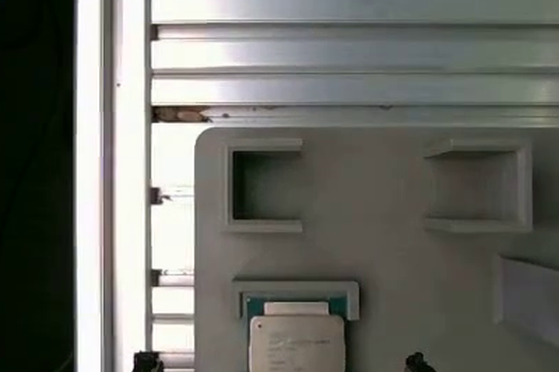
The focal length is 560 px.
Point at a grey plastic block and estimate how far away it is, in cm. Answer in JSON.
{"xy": [256, 207], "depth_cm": 26.2}
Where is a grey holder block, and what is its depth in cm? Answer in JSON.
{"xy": [482, 175], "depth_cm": 25.8}
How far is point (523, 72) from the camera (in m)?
0.268
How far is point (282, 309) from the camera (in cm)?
24.9
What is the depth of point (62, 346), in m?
1.093
